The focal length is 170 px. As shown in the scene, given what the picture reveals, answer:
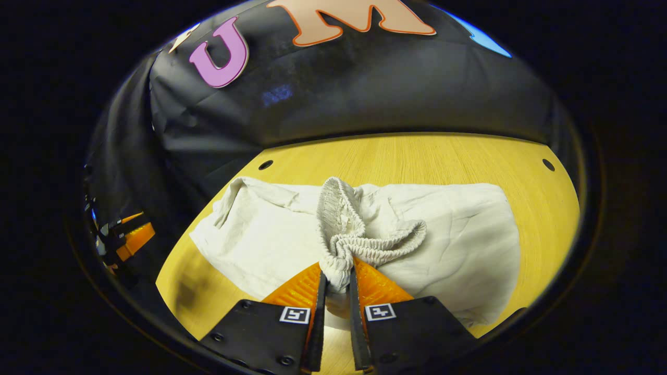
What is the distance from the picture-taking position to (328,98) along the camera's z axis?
0.380 m

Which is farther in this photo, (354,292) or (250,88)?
(250,88)

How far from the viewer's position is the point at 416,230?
0.145 metres

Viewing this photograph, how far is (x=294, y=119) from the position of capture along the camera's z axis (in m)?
0.470

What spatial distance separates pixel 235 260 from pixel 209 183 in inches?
27.66

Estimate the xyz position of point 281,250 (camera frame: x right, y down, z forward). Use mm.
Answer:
(-74, 92, 209)

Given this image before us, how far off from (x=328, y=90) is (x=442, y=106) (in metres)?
0.293

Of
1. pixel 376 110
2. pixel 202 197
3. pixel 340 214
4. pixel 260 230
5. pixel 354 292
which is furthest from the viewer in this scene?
pixel 202 197

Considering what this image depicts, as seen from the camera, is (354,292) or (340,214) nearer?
(354,292)

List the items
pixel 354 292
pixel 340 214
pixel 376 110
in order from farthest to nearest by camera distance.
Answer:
pixel 376 110 > pixel 340 214 > pixel 354 292

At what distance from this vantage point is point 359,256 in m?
0.130

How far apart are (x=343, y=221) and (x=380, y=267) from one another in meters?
0.068

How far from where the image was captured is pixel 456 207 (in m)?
0.153

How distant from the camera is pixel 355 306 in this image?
71 mm

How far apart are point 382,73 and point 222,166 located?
74.9cm

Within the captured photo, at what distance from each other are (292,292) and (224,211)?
301mm

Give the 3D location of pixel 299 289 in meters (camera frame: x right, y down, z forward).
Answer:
(-0.023, 0.071, 0.088)

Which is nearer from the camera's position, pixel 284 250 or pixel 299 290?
pixel 299 290

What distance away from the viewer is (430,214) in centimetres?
16.2

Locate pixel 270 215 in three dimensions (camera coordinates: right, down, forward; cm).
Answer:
(-11.1, 4.7, 26.9)

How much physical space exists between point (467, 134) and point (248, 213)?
0.565 m

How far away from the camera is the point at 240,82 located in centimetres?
36.5

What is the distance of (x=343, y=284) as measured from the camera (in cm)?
10.2
